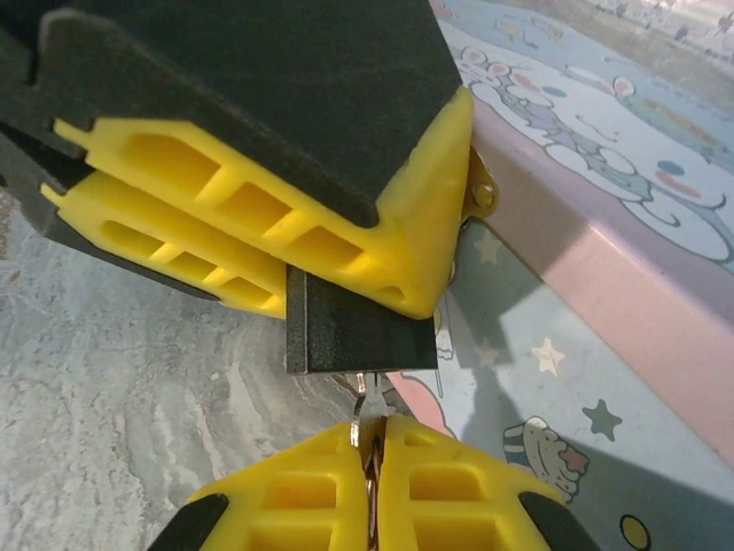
The estimated depth of the padlock @ (358, 336) from the camera is 79 millimeters.
The key @ (364, 403) is at a depth of 88 millimeters.
Comparing how far pixel (173, 309) and pixel (101, 444) are from the camera, the farther is pixel (173, 309).
From the viewpoint of this photo, pixel (177, 439) is 135 millimeters away.
Seen from the camera, pixel (142, 377) lies at a depth of 146 millimeters.
